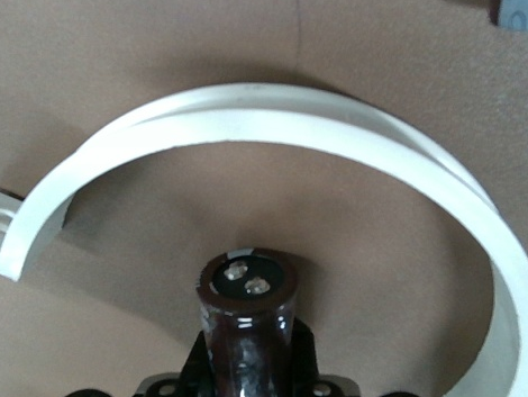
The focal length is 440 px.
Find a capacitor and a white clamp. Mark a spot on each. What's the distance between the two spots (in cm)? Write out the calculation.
Capacitor: at (246, 343), depth ≈ 12.2 cm
White clamp: at (369, 147), depth ≈ 9.3 cm
Gap in the image plane ≈ 5.8 cm
Depth gap = 12.2 − 9.3 = 2.9 cm
Straight-line distance = √(gap in the image plane² + depth gap²) = √(5.8² + 2.9²) = 6.5 cm
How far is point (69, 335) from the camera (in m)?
0.172
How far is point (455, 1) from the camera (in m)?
0.099
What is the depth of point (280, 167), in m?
0.125
